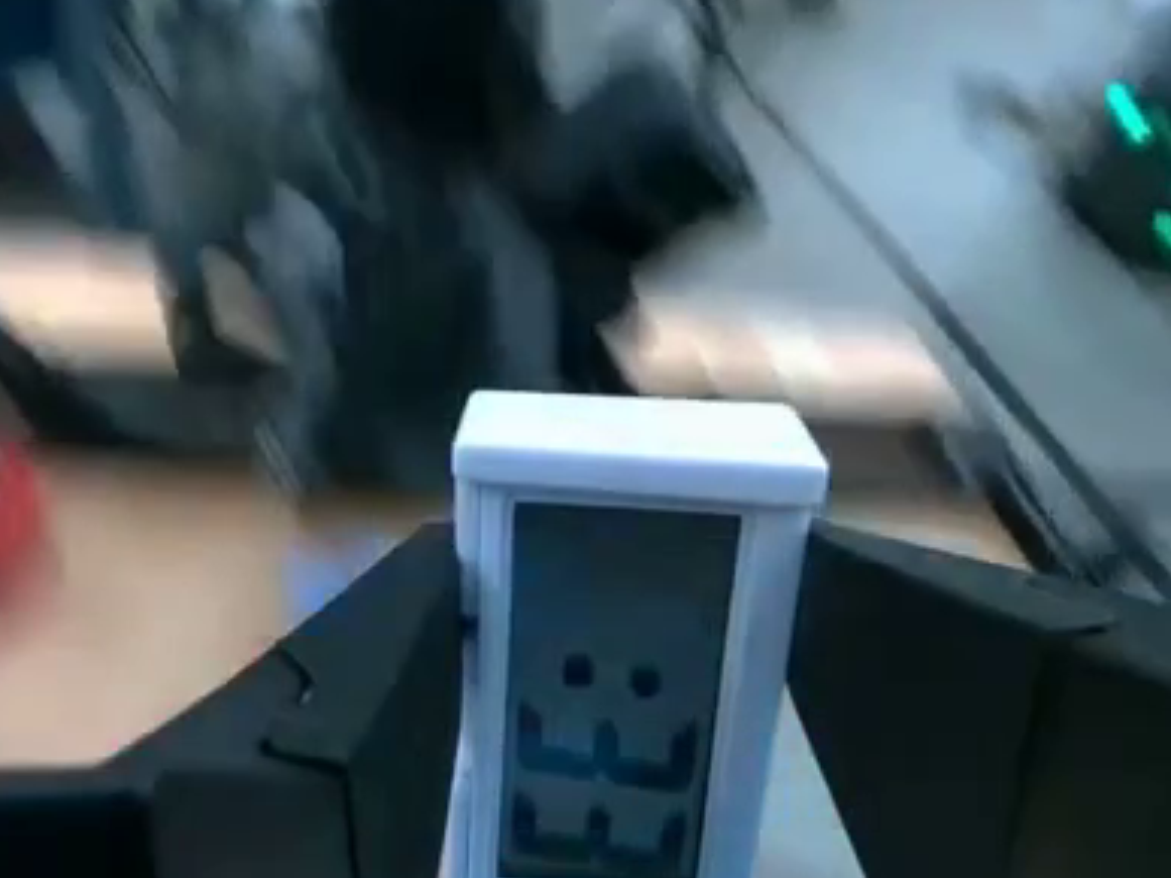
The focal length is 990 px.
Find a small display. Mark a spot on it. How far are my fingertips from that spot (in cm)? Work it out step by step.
Where the fingertips would meet: at (633, 568), depth: about 10.9 cm
Small display: at (624, 570), depth: about 9.5 cm
Forward = object depth - fingertip depth = 9.5 - 10.9 = -1.4 cm
Right of the fingertips: about -0.2 cm
Down from the fingertips: about -0.2 cm
Distance = sqrt(forward^2 + right^2 + down^2) = sqrt((-1.4)^2 + (-0.2)^2 + (-0.2)^2) = 1.4 cm
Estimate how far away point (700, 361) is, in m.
0.653
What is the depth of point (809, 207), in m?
2.996
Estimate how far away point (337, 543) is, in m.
0.470
